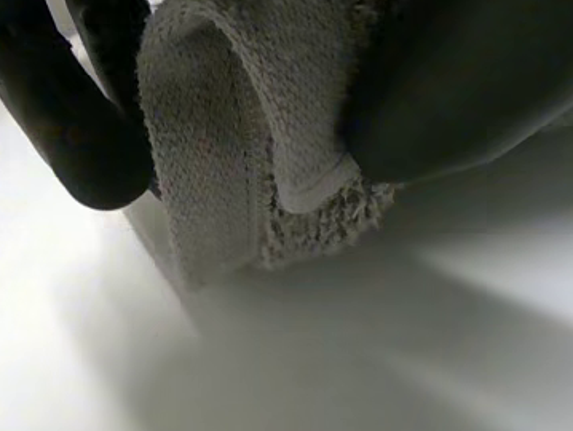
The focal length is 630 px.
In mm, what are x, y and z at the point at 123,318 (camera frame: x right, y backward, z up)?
(-49, -188, -31)

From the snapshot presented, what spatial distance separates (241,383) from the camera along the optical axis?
14.9cm

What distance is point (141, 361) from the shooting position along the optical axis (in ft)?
0.56

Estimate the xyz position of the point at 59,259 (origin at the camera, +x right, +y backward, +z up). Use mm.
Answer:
(-84, -233, -16)

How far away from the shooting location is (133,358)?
0.17 meters

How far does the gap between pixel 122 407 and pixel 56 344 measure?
0.04 m

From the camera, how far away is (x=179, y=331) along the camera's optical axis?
0.567 ft

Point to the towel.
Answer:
(237, 91)

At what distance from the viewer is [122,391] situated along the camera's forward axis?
164 mm

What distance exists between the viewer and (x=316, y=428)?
5.23 inches

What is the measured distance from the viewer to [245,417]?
0.14 meters

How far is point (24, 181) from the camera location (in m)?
0.32
